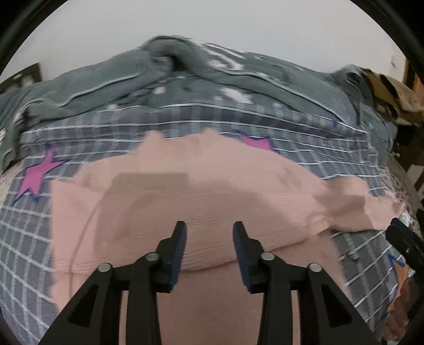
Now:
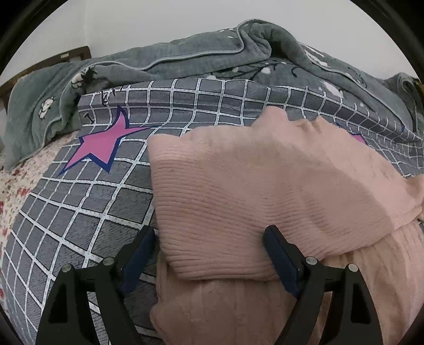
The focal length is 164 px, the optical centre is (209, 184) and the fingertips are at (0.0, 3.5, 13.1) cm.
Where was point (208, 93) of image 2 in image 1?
[104, 125]
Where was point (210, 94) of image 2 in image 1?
[105, 126]
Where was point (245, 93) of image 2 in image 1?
[134, 119]
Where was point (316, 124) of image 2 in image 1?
[196, 138]
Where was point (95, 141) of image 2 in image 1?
[32, 176]
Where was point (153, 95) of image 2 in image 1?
[67, 132]
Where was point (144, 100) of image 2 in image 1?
[61, 137]
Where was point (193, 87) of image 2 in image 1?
[94, 121]
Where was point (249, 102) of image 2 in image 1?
[139, 126]
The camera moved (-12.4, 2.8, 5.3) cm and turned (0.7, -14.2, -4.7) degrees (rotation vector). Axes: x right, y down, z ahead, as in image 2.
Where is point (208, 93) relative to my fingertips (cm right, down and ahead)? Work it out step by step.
Match in image 1: (104, 125)
Lens distortion: too large to triangulate
Depth by eye ≈ 24.6 cm
Right of the camera ≈ -0.1 cm
Down from the camera ≈ -15.5 cm
From the fingertips = (right, down, depth) - fingertips = (-0.1, -15.5, 24.6) - (0.0, 3.5, 13.1) = (-0.1, -19.0, 11.5) cm
Would the fingertips close on that exact spot? no
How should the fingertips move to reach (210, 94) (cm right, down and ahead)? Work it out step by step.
Match in image 1: (105, 126)
Lens distortion: too large to triangulate
Depth by eye ≈ 24.8 cm
Right of the camera ≈ 0.1 cm
Down from the camera ≈ -15.4 cm
From the fingertips = (right, down, depth) - fingertips = (0.1, -15.4, 24.8) - (0.0, 3.5, 13.1) = (0.1, -18.9, 11.7) cm
Would the fingertips close on that exact spot? no
